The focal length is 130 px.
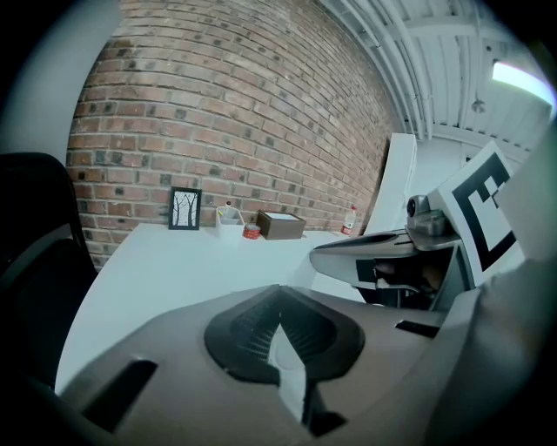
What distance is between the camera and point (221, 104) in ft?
1.182

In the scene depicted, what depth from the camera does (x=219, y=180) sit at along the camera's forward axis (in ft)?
1.545

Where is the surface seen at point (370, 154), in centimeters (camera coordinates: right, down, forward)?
(82.4, -60.1, 96.4)

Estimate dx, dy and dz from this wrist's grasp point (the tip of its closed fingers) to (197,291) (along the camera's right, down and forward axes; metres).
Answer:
(-0.170, 0.088, 0.113)

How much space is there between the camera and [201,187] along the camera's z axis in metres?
0.443

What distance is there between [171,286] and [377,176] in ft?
5.583

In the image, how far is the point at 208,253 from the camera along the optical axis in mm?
349

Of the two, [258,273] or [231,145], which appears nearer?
[258,273]

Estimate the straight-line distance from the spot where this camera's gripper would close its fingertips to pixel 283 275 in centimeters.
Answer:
25.8

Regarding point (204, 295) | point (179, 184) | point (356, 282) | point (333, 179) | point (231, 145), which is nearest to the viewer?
point (356, 282)

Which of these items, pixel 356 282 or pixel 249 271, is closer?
pixel 356 282

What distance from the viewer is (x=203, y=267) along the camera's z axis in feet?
0.947

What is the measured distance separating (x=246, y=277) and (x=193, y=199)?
1.112ft

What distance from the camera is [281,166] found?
58.5 centimetres

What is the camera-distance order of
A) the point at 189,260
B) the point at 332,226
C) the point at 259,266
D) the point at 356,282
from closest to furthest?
the point at 356,282, the point at 189,260, the point at 259,266, the point at 332,226

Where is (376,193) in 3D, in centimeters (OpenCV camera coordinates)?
(111.6, -31.6, 127.9)

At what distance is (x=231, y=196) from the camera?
51.6 cm

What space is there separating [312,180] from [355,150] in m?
0.498

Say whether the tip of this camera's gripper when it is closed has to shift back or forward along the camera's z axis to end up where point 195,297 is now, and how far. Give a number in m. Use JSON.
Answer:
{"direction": "forward", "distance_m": 0.098}

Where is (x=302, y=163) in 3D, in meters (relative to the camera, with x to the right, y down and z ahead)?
(0.123, -0.299, 0.637)

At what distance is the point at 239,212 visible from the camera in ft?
1.721

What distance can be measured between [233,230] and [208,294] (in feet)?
0.809

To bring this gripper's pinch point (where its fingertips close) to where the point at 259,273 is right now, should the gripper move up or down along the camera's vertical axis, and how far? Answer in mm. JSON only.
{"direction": "down", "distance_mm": 85}

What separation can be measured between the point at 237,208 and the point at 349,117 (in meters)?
0.937

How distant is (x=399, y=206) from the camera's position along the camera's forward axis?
1.001 meters

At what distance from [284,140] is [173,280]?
638 mm

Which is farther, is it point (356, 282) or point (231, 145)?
point (231, 145)
